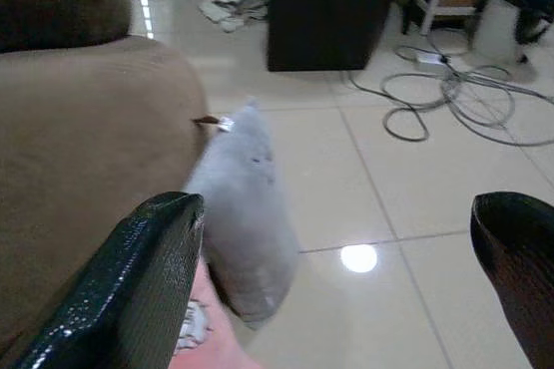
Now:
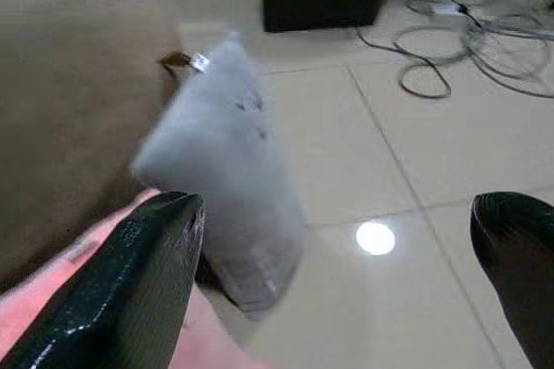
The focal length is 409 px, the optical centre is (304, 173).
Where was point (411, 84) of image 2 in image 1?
[395, 127]
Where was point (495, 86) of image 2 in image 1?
[467, 132]
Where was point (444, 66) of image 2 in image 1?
[424, 111]
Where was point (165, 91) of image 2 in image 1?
[196, 144]
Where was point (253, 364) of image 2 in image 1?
[252, 366]
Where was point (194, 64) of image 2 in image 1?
[221, 125]
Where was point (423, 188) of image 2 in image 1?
[399, 222]
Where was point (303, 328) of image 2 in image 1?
[294, 338]
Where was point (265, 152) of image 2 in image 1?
[271, 194]
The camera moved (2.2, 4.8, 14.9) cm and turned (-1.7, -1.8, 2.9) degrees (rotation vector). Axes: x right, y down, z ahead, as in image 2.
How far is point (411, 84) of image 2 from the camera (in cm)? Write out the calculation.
Same point in image 1: (395, 127)
Lens distortion: small
Corrected for the turn = (395, 127) rotated by (1.7, 1.8, -2.9) degrees = (406, 109)
Disparity in y = 109 − 84 = 25 px
Pixels from centre = 109 − 173 = -64 px
Depth = (focal length × move down − pixels from centre × move ahead) / disparity = (409 × 4.8 − (-64) × 14.9) / 25 = (1963.2 − (-953.6)) / 25 = 2916.8 / 25 = 116.7 cm
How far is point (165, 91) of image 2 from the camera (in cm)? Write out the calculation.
Same point in image 1: (196, 144)
Lens distortion: small
Corrected for the turn = (196, 144) rotated by (1.7, 1.8, -2.9) degrees = (208, 137)
Disparity in y = 137 − 91 = 46 px
Pixels from centre = 137 − 173 = -36 px
Depth = (focal length × move down − pixels from centre × move ahead) / disparity = (409 × 4.8 − (-36) × 14.9) / 46 = (1963.2 − (-536.4)) / 46 = 2499.6 / 46 = 54.3 cm
